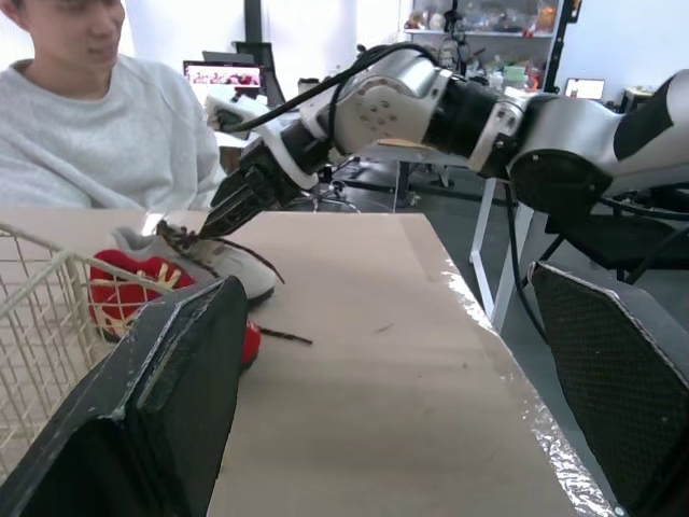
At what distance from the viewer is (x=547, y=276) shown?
0.310 feet

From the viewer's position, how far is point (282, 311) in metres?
0.398

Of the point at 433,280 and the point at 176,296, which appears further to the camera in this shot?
the point at 433,280

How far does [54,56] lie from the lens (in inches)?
27.57

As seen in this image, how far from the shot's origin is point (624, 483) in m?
0.069

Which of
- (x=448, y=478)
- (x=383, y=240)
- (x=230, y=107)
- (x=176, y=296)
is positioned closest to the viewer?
(x=176, y=296)

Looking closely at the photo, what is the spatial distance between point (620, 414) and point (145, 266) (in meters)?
0.337

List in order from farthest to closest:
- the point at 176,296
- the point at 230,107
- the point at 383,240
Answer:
the point at 383,240 > the point at 230,107 > the point at 176,296

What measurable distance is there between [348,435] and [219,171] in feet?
2.614

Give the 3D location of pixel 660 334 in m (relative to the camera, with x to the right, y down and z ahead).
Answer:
(0.047, 0.012, 0.064)

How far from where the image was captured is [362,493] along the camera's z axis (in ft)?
0.779

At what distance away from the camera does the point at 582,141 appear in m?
0.283

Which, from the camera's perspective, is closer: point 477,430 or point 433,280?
point 477,430

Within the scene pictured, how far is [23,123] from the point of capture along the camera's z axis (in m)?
0.692

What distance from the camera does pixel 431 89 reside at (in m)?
0.311

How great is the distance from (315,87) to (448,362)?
0.243 m

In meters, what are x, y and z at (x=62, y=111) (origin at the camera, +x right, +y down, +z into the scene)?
(-0.487, -0.250, 0.726)

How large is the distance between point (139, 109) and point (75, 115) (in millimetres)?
111

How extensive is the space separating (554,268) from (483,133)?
9.62 inches

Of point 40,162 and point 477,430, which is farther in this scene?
point 40,162

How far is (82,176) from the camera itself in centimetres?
72.2

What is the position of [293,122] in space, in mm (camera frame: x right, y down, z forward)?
(-46, -117, 369)

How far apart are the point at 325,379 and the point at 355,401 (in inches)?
1.21
